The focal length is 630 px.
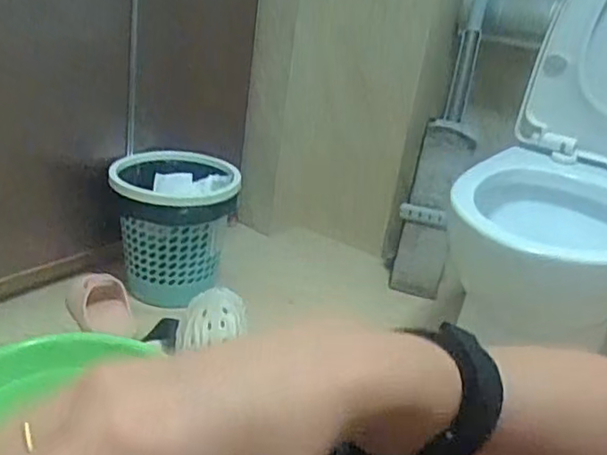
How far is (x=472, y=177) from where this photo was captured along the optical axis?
44.18 inches

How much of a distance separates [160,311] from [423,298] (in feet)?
1.945

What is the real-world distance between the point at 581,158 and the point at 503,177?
0.179 m

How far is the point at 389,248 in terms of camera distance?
5.062 ft

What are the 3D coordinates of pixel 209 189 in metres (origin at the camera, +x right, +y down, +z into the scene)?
(-0.202, -0.081, 1.332)

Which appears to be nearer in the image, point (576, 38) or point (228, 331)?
point (228, 331)

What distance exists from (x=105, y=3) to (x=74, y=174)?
354 mm

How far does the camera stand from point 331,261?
1.471m

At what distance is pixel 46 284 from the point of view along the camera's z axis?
1200 millimetres

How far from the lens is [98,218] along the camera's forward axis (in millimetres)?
1308

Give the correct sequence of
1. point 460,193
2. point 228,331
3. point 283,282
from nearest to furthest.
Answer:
1. point 228,331
2. point 460,193
3. point 283,282

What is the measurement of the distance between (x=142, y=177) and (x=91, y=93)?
0.639 ft

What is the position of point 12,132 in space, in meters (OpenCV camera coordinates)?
(-0.565, -0.184, 1.185)

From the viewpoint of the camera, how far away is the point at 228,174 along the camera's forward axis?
4.244 ft

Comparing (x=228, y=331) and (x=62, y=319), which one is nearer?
(x=228, y=331)

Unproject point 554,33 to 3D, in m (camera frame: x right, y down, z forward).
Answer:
(0.469, -0.363, 1.199)

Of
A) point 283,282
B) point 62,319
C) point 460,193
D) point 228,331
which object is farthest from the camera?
point 283,282

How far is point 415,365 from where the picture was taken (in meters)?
0.250

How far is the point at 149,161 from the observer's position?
1.266 metres

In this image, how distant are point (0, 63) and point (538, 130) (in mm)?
1029

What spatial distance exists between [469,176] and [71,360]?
2.413 ft

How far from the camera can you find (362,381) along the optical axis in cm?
22.4

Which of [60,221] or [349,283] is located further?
[349,283]
